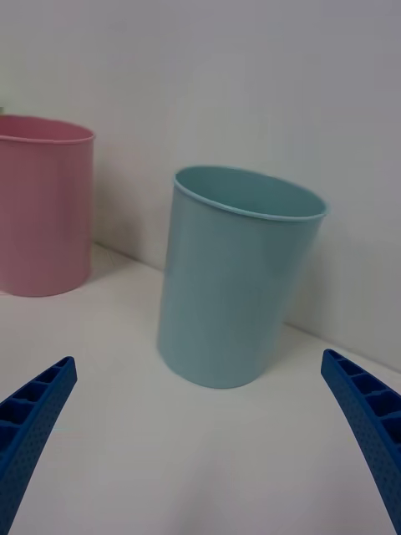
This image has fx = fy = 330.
> Any idea how wide the light blue bin at <236, 289> is?
14.0 cm.
> Depth estimate for the light blue bin at <236, 289>, please.
31.5 cm.
> Measure how far the pink bin at <43, 219> and the light blue bin at <236, 289> are from each other.
27.3 cm.
